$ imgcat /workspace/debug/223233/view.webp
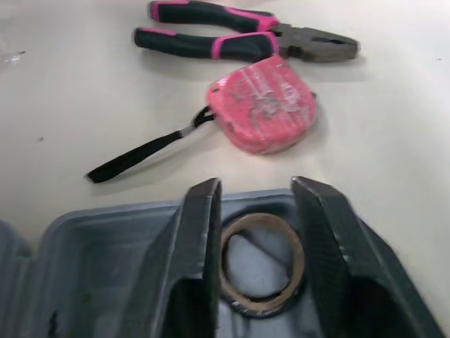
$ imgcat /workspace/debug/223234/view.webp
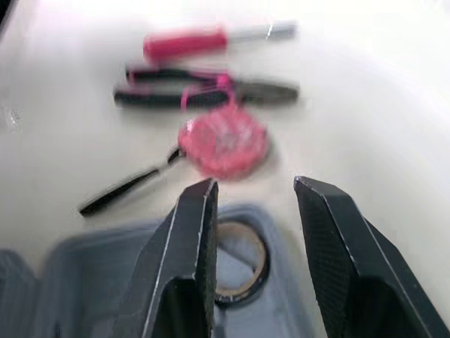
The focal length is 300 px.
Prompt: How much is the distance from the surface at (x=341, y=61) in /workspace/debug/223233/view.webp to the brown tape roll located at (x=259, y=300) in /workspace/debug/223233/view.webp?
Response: About 16.4 centimetres, straight-line.

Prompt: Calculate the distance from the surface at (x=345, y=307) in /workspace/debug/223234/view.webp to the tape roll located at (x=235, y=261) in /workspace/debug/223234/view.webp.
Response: Straight line: 9.2 centimetres.

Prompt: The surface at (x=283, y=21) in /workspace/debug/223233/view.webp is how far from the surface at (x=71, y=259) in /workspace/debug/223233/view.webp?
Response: approx 20.9 centimetres

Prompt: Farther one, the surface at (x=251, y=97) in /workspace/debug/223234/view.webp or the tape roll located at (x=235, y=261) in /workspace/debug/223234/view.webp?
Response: the surface at (x=251, y=97) in /workspace/debug/223234/view.webp

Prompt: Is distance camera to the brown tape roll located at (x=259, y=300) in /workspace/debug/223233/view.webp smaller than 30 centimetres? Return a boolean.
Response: True

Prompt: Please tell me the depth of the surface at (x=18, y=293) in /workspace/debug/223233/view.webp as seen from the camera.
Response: Roughly 11.2 centimetres from the viewpoint.

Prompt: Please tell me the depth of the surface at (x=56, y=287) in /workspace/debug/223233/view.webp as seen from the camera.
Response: 11.5 centimetres or so.

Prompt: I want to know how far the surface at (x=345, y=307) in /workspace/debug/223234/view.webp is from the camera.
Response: 6.2 centimetres from the camera.

